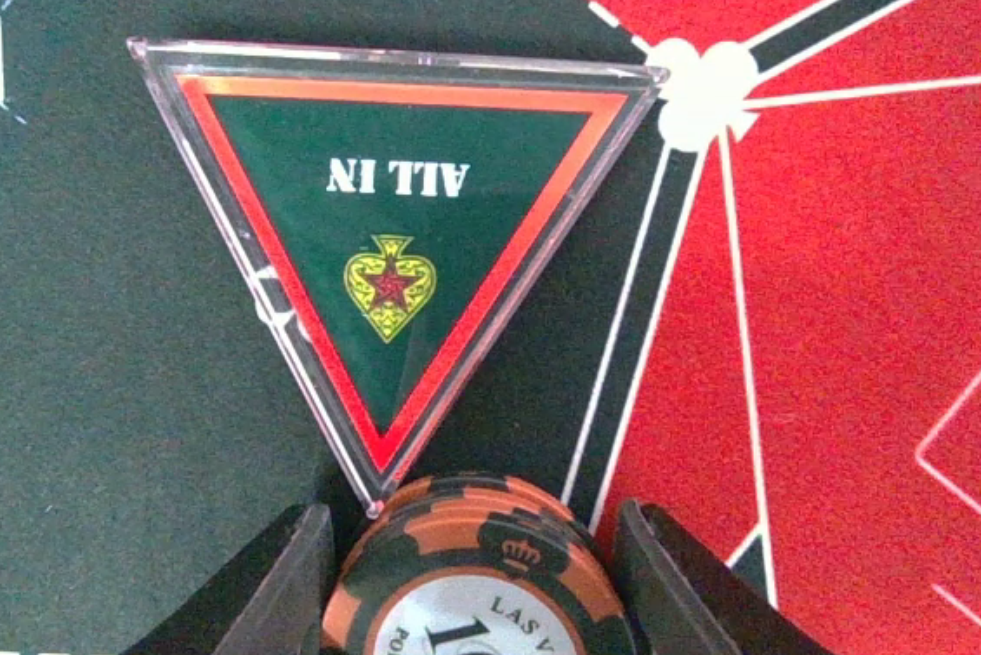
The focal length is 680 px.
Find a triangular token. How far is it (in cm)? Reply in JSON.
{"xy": [393, 193], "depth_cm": 9.2}
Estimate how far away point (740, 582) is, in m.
0.07
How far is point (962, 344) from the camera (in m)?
0.10
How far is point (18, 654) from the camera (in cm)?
9.9
